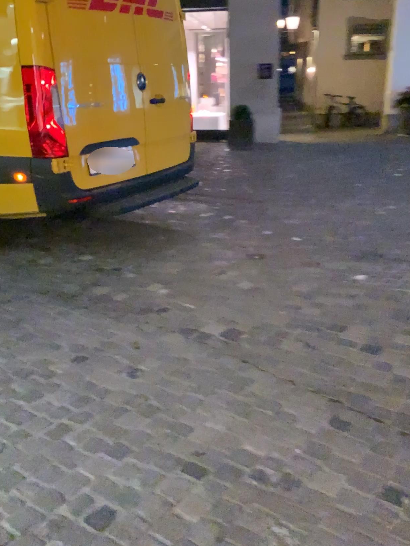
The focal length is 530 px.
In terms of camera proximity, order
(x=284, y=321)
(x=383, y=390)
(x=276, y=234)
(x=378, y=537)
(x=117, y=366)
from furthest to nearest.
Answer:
1. (x=276, y=234)
2. (x=284, y=321)
3. (x=117, y=366)
4. (x=383, y=390)
5. (x=378, y=537)

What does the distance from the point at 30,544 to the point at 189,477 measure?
0.54 metres

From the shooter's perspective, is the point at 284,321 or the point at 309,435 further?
the point at 284,321

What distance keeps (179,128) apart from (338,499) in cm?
311

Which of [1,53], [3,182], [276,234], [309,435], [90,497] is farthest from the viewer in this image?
[276,234]

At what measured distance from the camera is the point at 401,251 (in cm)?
405

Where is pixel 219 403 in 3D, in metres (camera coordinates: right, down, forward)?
(0.06, 0.56, 2.28)

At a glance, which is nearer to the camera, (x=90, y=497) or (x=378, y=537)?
(x=378, y=537)

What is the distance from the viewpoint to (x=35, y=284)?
11.9 ft

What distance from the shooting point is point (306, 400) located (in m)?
2.28

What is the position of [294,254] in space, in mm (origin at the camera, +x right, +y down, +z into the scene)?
(681, -142, 4021)

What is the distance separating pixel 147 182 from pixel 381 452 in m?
2.68

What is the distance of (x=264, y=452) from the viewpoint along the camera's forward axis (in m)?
1.96

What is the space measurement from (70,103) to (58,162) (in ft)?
1.28

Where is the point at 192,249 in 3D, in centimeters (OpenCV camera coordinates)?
(-10, -19, 419)

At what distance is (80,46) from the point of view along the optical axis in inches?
133

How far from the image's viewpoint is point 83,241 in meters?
4.50

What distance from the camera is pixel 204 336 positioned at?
288 cm

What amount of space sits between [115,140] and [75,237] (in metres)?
1.20

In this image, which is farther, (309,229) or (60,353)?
(309,229)

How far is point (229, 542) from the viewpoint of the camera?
1573mm

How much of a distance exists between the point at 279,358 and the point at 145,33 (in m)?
2.48

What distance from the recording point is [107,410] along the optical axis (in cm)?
222
